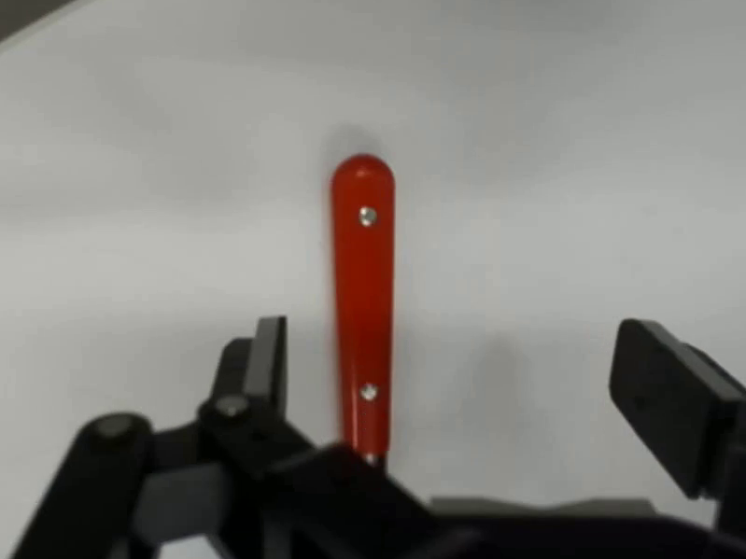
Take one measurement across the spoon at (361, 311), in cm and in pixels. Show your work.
Actual span ≈ 1.6 cm
Endpoints: (334, 311), (393, 311)
Apparent span = 393 − 334 = 59 px
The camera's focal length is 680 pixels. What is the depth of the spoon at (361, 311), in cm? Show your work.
Distance = focal length × actual span / apparent span = 680 × 1.6 / 59 = 18.4 cm
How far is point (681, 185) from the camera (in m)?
0.200
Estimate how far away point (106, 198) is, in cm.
18.2
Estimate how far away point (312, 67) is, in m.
0.181
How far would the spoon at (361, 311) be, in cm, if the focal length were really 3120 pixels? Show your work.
Distance = focal length × actual span / apparent span = 3120 × 1.6 / 59 = 84.6 cm
